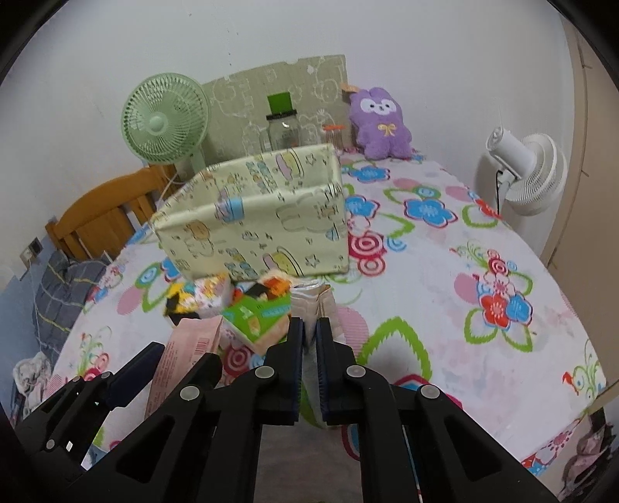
<question>What's the z-distance of the spot at pixel column 457, row 256 from the camera? Tell me briefly.</question>
<answer>Depth: 0.233 metres.</answer>
<question>Depth estimate for the spot at pixel column 207, row 235, please. Tell me briefly.</question>
<answer>I'd say 0.215 metres.</answer>
<question>Determine whether the spot at pixel column 229, row 295 or the spot at pixel column 447, row 139 is closer to the camera. Tell me briefly.</question>
<answer>It looks like the spot at pixel column 229, row 295 is nearer.</answer>
